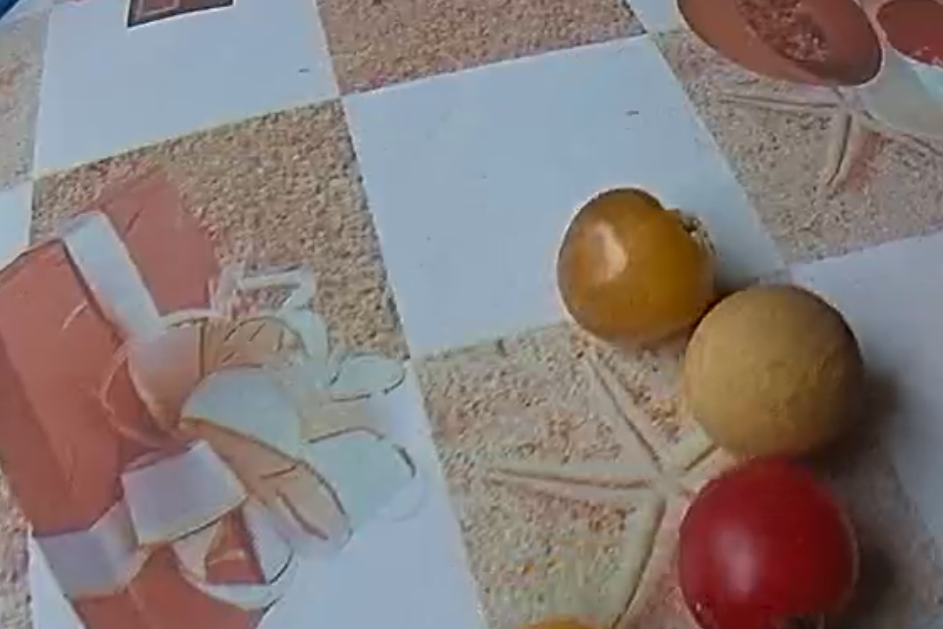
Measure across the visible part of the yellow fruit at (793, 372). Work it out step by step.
Physical size ≈ 2.4 cm
Edges: (683, 372), (861, 372)
Size in pixels = 861 - 683 = 178 px
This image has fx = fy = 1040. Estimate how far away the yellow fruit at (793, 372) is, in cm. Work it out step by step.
Distance from the camera = focal length · physical size / size in pixels = 1040 · 2.4 / 178 = 14.0 cm
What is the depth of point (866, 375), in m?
0.157
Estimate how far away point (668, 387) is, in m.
0.156
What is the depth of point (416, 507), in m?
0.145
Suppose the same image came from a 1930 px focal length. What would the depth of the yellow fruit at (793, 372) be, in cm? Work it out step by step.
Distance from the camera = focal length · physical size / size in pixels = 1930 · 2.4 / 178 = 26.0 cm
